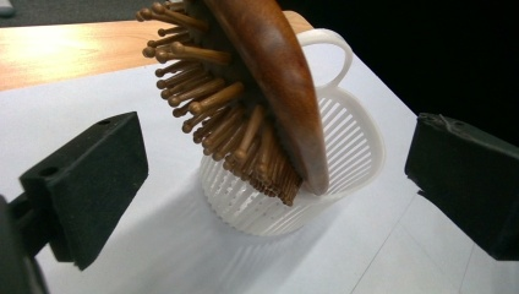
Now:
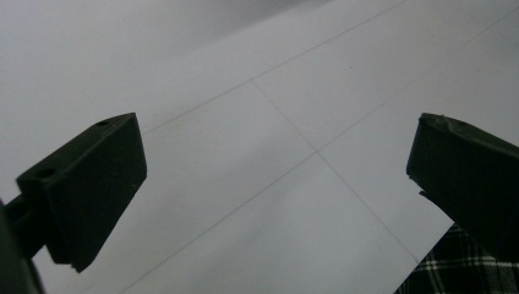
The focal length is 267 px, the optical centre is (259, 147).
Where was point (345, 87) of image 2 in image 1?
out of view
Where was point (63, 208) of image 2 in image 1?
on the gripper
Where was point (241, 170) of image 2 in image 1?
out of view
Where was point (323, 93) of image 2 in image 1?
out of view
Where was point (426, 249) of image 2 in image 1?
out of view
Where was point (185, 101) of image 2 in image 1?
out of view
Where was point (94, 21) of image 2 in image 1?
out of view
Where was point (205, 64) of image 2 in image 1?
out of view
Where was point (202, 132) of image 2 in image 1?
out of view
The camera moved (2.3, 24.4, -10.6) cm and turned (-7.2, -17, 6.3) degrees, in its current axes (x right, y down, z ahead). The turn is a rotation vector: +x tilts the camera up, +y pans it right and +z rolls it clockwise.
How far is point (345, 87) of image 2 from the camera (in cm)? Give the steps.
In image 1: out of view, so can't triangulate
Depth: about 26.1 cm
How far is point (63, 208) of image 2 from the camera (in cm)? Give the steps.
In image 1: it moves with the camera, so can't triangulate
Depth: about 5.6 cm
